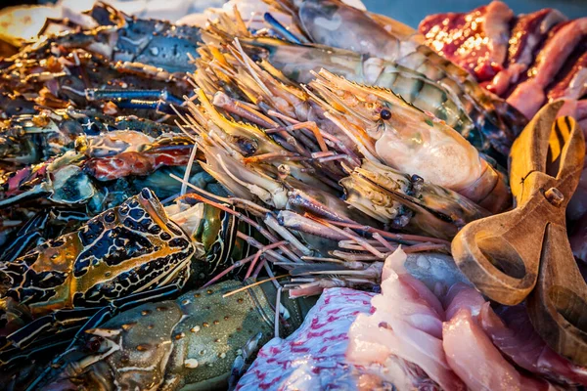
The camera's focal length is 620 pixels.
Give the depth of the shrimp seen at (x=409, y=140) relative to the camera.

31.1 centimeters.

